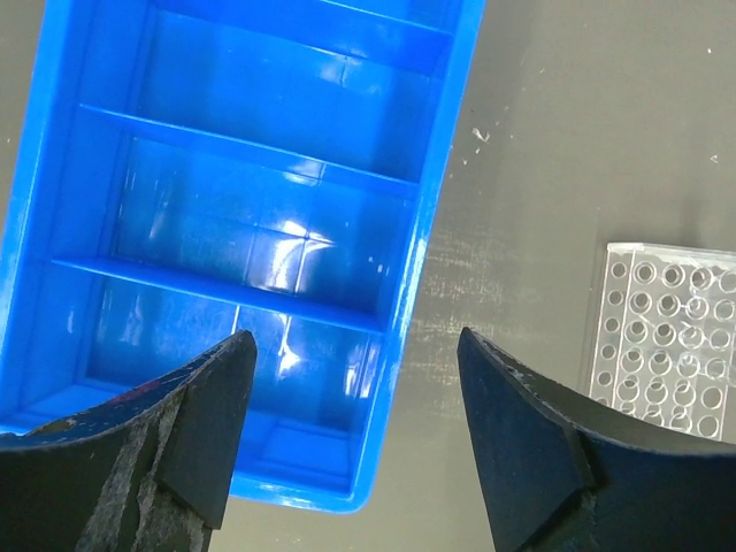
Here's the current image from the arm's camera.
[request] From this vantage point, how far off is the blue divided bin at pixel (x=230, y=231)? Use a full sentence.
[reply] The camera is separated from the blue divided bin at pixel (x=230, y=231) by 11.7 inches.
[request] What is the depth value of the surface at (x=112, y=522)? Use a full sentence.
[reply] From the viewpoint of this photo, the surface at (x=112, y=522) is 2.5 inches away.
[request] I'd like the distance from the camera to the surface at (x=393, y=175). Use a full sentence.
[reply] The depth of the surface at (x=393, y=175) is 11.8 inches.
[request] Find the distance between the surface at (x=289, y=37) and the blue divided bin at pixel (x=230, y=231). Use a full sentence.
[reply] The actual distance between the surface at (x=289, y=37) and the blue divided bin at pixel (x=230, y=231) is close to 5.2 inches.
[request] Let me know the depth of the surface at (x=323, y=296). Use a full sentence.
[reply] The surface at (x=323, y=296) has a depth from the camera of 11.9 inches.
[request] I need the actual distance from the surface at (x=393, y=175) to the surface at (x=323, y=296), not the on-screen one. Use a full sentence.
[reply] Between the surface at (x=393, y=175) and the surface at (x=323, y=296), the distance is 3.7 inches.
